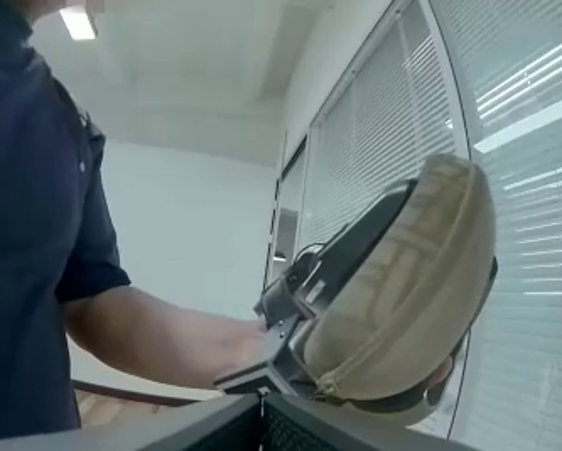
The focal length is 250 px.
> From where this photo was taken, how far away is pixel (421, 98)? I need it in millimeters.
663 mm
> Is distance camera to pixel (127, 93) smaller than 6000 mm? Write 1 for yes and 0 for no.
1
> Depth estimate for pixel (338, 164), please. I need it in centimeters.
117.3 cm
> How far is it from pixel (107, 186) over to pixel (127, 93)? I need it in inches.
42.1 in
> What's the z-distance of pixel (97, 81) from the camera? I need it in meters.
2.346 m
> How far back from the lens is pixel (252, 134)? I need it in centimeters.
268.0 cm
